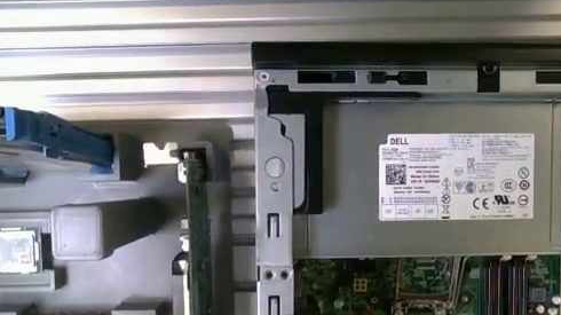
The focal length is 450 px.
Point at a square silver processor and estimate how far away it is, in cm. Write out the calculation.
Position in the image: (16, 245)
Edges: (18, 229), (18, 273)
Apparent size = 273 - 229 = 44 px
True size: about 3.5 cm
Depth = focal length * true size / apparent size = 450 * 3.5 / 44 = 35.8 cm
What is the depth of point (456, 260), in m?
0.349
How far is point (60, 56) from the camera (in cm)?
36.9
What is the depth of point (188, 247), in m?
0.296
